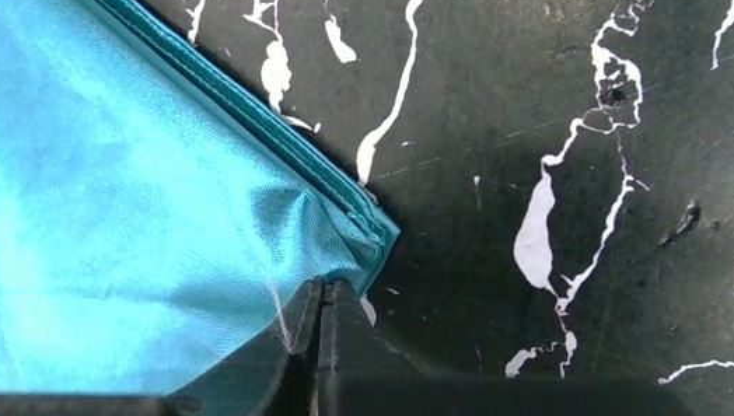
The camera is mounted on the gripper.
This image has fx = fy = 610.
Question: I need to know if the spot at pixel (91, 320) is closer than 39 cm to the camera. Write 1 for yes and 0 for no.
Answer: 1

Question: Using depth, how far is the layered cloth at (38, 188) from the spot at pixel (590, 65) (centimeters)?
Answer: Roughly 17.4 cm in a straight line.

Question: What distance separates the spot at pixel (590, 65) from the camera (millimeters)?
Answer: About 122 mm from the camera.

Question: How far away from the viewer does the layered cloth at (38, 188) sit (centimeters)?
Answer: I'd say 20.0 cm.

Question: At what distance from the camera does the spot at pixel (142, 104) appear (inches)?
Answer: Around 6.6 in.

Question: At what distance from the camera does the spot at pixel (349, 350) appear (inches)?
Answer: I'd estimate 3.7 in.

